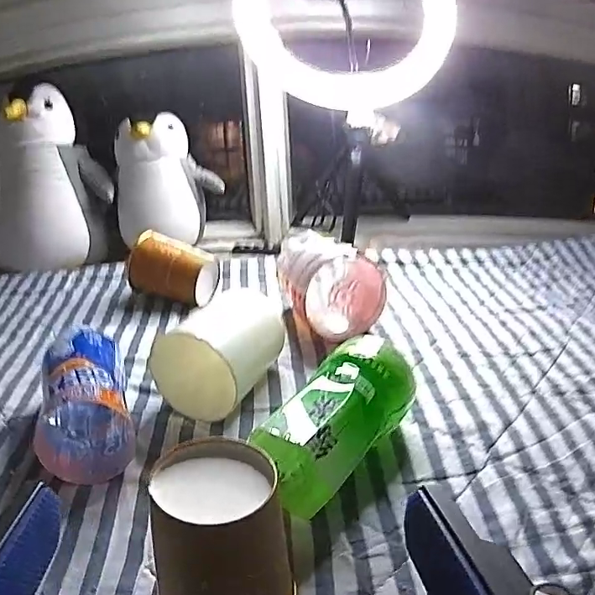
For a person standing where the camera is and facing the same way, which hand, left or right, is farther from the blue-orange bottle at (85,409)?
right
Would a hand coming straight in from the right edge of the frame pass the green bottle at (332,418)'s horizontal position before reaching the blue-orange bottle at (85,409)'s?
yes
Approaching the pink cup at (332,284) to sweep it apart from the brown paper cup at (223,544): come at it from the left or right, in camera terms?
left
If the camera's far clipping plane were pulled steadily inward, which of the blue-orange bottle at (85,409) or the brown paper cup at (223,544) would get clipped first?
the blue-orange bottle
